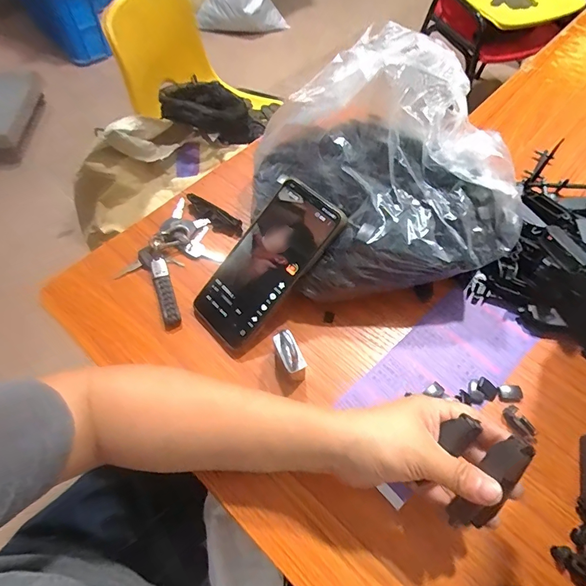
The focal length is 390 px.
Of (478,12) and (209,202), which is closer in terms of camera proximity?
(209,202)

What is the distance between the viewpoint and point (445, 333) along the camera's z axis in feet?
1.306

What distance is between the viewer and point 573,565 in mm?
288

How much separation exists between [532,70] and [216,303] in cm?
64.9

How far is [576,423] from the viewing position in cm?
35.0

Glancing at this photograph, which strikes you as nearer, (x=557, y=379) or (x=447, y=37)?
(x=557, y=379)

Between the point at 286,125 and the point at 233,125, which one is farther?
the point at 233,125

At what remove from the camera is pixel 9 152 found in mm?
1485

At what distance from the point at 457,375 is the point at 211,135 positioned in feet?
2.655

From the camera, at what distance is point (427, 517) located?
1.034 feet

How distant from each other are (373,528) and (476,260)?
0.812 ft

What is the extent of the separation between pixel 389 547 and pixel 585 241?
1.109 feet

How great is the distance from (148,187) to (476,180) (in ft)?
2.364

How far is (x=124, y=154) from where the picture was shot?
783mm

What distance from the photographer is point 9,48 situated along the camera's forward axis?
5.576ft

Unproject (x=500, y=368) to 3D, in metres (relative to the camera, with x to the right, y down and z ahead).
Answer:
(0.200, 0.073, 0.379)

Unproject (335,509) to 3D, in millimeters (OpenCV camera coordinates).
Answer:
(35, 177, 320)

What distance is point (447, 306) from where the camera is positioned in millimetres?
416

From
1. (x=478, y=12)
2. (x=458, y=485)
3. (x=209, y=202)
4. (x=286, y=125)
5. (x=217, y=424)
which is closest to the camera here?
(x=458, y=485)

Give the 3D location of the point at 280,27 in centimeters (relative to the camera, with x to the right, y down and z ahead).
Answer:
(-6.2, -137.0, 202.7)

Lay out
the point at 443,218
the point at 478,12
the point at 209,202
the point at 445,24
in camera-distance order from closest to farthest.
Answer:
the point at 443,218 < the point at 209,202 < the point at 478,12 < the point at 445,24

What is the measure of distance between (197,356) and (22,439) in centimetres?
16.8

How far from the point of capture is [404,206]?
0.368m
